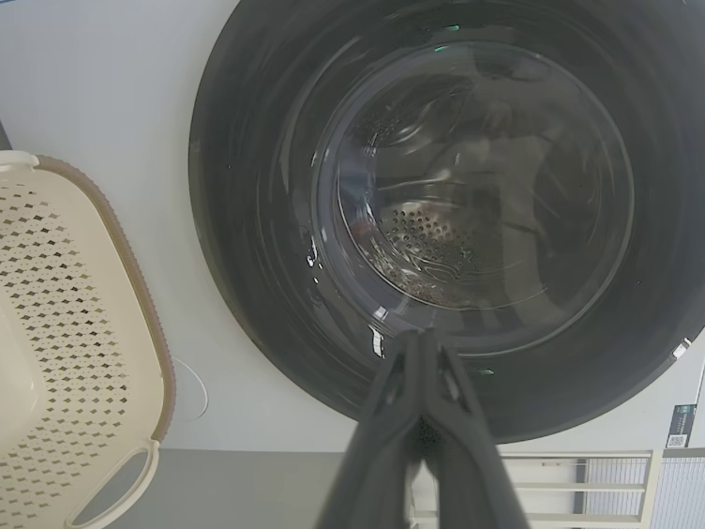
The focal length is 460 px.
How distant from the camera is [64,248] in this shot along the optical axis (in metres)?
0.458

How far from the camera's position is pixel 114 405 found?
1.634 ft

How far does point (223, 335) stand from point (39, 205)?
7.92 inches

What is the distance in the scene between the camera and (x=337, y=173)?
1.383 feet

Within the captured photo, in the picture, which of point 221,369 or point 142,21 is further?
point 221,369

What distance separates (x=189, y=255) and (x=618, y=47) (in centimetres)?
42.0

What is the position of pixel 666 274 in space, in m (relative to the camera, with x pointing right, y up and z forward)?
(0.263, -0.009, 0.346)

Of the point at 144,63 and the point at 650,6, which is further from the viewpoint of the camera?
the point at 144,63

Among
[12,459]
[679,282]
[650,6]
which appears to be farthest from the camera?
[12,459]

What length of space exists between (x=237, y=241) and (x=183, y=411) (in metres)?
0.278

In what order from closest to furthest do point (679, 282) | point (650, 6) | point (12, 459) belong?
point (650, 6), point (679, 282), point (12, 459)

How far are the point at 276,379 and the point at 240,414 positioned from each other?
7.7cm

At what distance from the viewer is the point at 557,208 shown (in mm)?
391

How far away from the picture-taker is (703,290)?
1.089ft

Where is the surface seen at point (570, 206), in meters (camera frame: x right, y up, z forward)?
(0.195, 0.052, 0.385)

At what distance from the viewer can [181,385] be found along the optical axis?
56.9 centimetres

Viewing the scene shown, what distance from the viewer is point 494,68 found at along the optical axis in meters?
0.353

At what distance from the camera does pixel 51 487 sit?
43.0 centimetres

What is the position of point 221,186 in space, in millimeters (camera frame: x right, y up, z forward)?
(-106, 65, 402)

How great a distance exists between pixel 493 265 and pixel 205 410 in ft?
1.254

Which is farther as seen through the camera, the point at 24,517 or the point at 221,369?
the point at 221,369

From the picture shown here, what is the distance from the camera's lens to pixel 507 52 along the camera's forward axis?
34.1cm

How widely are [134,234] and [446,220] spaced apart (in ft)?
1.011
